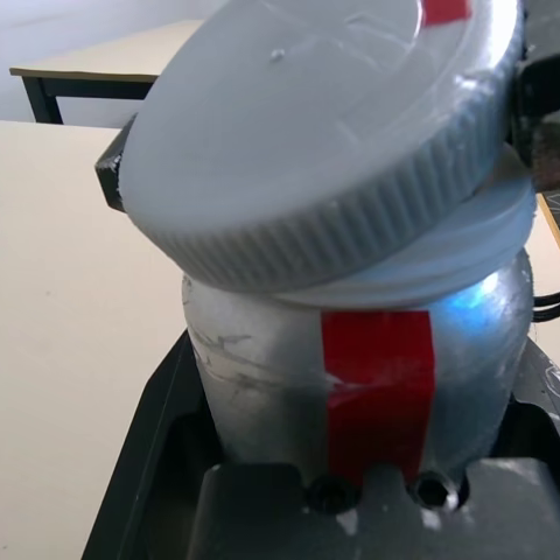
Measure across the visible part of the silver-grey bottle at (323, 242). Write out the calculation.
Real size ≈ 5.2 cm
Edges: (153, 242), (524, 242)
Size in the image = 524 - 153 = 371 px
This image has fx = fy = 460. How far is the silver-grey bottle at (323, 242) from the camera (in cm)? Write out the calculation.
Depth = focal length * real size / size in the image = 460 * 5.2 / 371 = 6.4 cm
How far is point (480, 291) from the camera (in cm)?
6.5
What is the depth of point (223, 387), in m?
0.072
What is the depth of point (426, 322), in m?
0.063
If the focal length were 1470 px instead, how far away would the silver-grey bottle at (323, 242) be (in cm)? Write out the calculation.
Depth = focal length * real size / size in the image = 1470 * 5.2 / 371 = 20.6 cm
